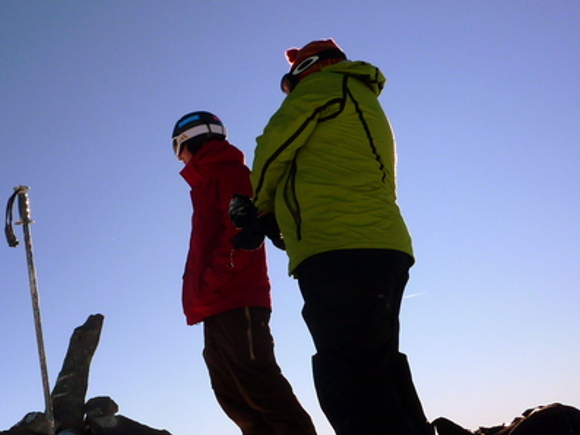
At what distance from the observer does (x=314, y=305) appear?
2997mm

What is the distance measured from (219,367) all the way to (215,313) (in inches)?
16.0

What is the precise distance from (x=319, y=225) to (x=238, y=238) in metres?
0.57

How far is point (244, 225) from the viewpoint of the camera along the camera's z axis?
3481 millimetres

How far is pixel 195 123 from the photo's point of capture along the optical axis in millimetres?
4912

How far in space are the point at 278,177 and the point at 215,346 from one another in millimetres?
1788

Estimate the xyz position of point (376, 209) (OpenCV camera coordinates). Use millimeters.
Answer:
(390, -29, 3125)

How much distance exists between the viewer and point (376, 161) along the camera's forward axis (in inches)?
128

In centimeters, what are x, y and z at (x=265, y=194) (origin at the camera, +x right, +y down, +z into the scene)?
(-13, -11, 336)

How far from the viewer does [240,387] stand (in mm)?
4426

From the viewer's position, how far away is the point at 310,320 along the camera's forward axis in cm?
303

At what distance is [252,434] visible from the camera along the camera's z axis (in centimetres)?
478

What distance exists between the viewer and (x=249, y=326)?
448 centimetres

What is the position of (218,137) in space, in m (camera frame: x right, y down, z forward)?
(-0.54, -0.57, 4.94)

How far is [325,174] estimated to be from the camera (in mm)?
3164

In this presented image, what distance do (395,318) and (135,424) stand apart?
2.81 metres

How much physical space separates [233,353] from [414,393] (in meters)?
1.45
